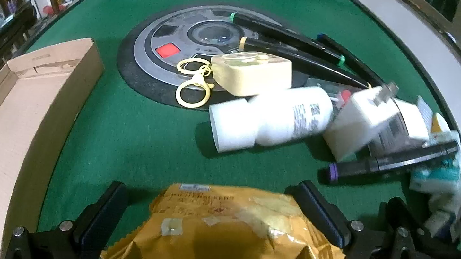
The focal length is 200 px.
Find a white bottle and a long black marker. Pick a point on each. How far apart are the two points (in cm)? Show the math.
White bottle: at (272, 119), depth: about 11.0 cm
Long black marker: at (268, 29), depth: about 20.4 cm
Gap in the image plane: about 11.5 cm
Depth gap = 20.4 - 11.0 = 9.4 cm
Distance = sqrt(gap in the image plane^2 + depth gap^2) = sqrt(11.5^2 + 9.4^2) = 14.9 cm
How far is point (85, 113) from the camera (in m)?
0.151
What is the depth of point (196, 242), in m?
0.065
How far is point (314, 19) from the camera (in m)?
0.261
